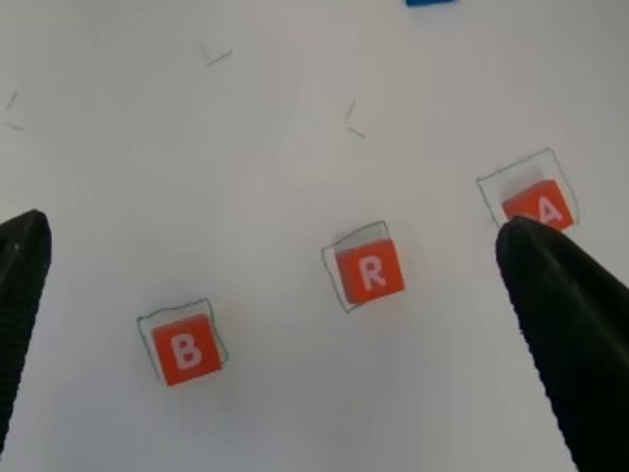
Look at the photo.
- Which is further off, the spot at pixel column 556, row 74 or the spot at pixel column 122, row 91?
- the spot at pixel column 556, row 74
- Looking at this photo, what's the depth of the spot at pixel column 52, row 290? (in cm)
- 29.0 cm
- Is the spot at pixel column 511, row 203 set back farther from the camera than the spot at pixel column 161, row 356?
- yes
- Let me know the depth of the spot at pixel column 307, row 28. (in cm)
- 34.2 cm
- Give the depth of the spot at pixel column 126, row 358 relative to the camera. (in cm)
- 30.1 cm
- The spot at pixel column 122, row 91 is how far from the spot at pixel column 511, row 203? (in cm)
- 23.5 cm
